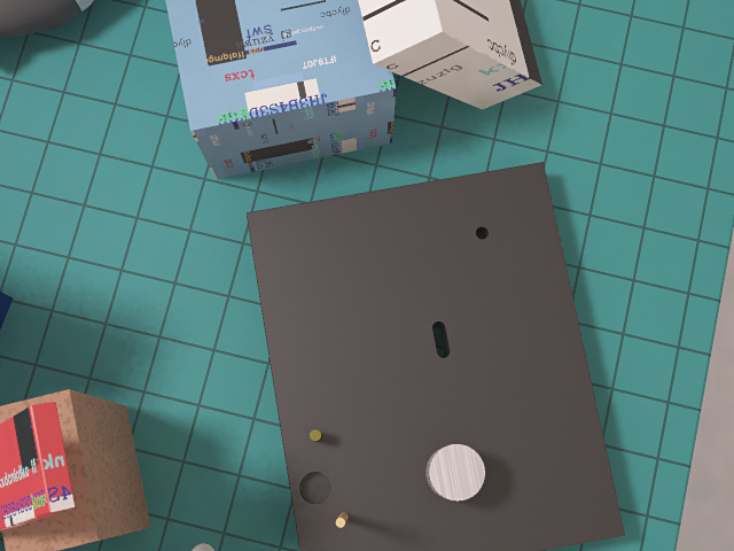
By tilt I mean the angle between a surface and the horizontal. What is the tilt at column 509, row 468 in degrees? 0
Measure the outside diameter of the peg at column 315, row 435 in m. 0.006
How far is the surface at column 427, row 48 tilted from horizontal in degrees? 90
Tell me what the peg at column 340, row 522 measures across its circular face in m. 0.004
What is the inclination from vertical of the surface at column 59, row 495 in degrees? 53
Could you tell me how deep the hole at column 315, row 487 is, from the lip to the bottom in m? 0.007
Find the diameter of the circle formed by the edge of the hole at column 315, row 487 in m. 0.017
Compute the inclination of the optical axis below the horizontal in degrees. 79
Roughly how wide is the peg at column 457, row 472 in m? 0.028
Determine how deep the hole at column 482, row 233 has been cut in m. 0.014
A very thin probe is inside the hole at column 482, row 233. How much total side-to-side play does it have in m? 0.007
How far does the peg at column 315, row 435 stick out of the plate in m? 0.018
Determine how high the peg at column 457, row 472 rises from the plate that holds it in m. 0.030
